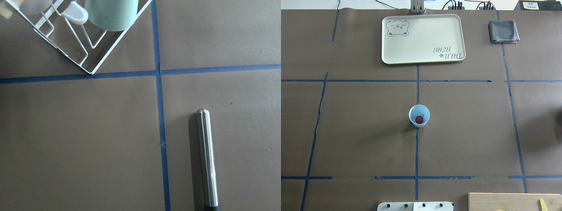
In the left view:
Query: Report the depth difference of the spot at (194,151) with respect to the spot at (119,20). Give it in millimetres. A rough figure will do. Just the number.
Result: 103
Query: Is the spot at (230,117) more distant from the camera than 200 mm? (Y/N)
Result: Y.
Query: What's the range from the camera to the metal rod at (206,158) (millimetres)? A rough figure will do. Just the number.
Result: 369
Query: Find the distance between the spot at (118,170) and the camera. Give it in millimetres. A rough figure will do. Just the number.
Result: 373
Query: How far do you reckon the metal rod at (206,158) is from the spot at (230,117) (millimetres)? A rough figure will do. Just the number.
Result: 91
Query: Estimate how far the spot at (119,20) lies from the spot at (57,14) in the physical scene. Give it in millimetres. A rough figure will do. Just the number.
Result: 164
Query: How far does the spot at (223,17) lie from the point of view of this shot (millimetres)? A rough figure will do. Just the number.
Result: 394
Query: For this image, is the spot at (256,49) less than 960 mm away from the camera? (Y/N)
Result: Y.
